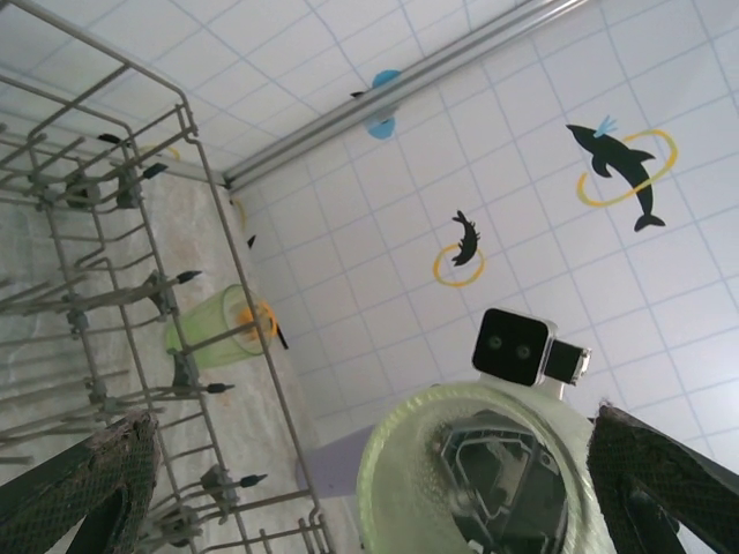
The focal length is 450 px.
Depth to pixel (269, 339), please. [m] About 0.662m
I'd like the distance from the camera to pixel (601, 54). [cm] About 62.6cm
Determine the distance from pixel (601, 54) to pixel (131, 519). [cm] About 74.8cm
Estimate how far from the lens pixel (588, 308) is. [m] About 0.653m
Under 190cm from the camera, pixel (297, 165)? Yes
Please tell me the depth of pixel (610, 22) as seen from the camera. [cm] About 62.0cm
